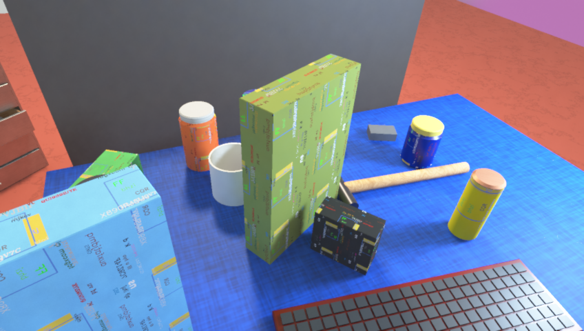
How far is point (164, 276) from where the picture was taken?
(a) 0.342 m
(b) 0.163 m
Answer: a
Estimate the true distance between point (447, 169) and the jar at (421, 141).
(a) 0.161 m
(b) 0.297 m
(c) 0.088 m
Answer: c
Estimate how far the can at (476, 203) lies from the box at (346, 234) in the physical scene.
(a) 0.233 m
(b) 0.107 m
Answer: a
